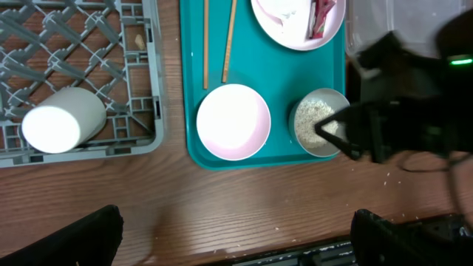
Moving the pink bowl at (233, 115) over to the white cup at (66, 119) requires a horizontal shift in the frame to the left.
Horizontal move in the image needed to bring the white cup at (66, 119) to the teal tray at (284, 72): right.
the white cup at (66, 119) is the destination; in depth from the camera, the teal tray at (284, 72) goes closer
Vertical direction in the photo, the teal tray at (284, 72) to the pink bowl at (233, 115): down.
